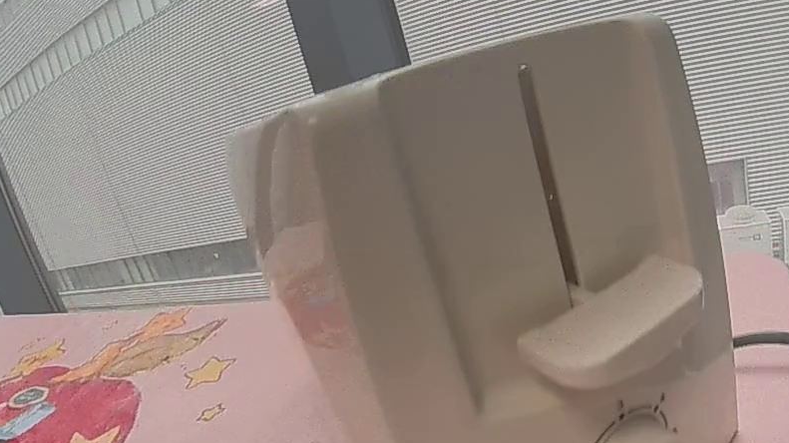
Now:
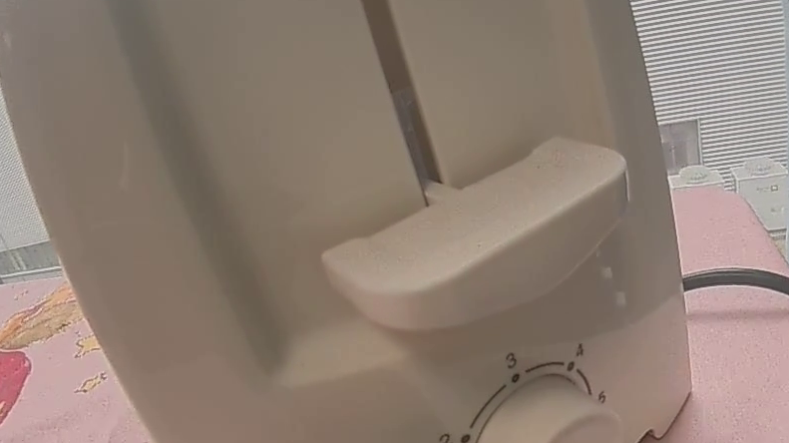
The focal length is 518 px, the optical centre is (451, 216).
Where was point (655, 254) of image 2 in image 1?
[715, 327]
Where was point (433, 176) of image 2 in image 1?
[575, 281]
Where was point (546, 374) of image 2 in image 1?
[640, 414]
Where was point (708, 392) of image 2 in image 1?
[750, 429]
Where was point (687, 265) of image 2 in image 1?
[737, 327]
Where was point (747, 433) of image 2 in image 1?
out of view
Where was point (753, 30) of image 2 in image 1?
out of view
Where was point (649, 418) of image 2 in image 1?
out of view
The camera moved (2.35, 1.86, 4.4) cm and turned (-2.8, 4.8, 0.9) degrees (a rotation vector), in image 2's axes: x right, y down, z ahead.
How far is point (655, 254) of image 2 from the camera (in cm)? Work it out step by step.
Same point in image 1: (715, 327)
Lens distortion: too large to triangulate
Estimated depth ≈ 11.8 cm
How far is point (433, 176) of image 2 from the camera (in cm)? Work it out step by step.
Same point in image 1: (575, 281)
Lens distortion: small
Corrected for the turn = (575, 281) rotated by (2.8, -4.8, -0.9) degrees = (530, 253)
Parallax in x = 530 - 433 = 97 px
Pixels from centre = 530 - 451 = 79 px
Depth = (focal length × move right - pixels from centre × move ahead) / parallax = (518 × 2.35 - 79 × 4.4) / 97 = (1217.3 - 347.6) / 97 = 869.7 / 97 = 9.0 cm
